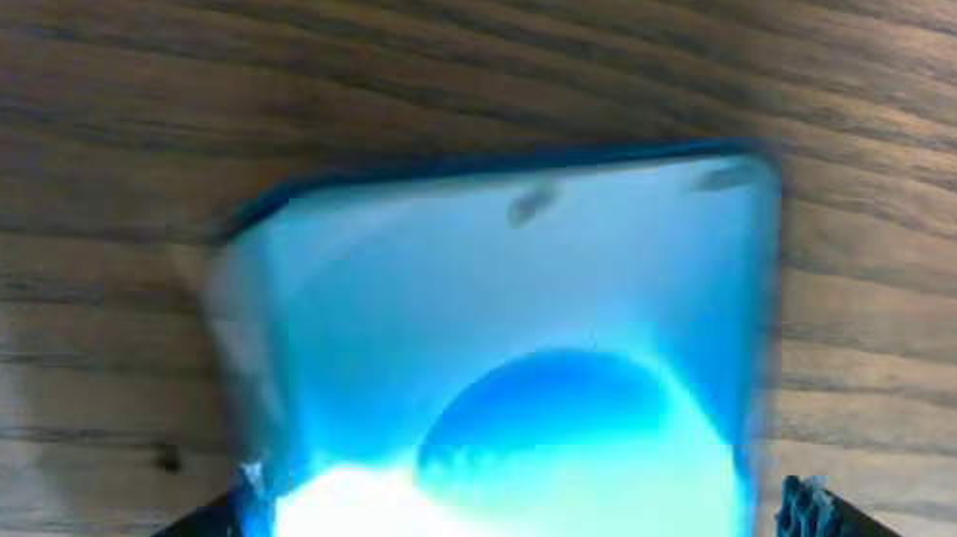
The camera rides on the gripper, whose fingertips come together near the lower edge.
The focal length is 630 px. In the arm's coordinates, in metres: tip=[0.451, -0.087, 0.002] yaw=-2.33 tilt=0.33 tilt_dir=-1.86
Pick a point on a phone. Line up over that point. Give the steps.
Phone: pixel (495, 376)
Where the gripper would land: (528, 508)
Error right in the picture ≈ -0.004 m
Error up in the picture ≈ 0.022 m
Picture right, in the arm's axes = (cos(yaw), sin(yaw)) = (cos(-2.33), sin(-2.33)) = (-0.688, -0.725)
Picture up, in the arm's axes = (-sin(yaw), cos(yaw)) = (0.725, -0.688)
Move = error right · picture right + error up · picture up = -0.004 · (-0.688, -0.725) + 0.022 · (0.725, -0.688) = (0.019, -0.012) m
Goal = tip + move = (0.451, -0.087) + (0.019, -0.012) = (0.470, -0.099) m
Distance to move = √(0.019² + (-0.012)²) = 0.022 m
Already lined up (within 0.02 m)? 0.022 ≥ 0.02, so no
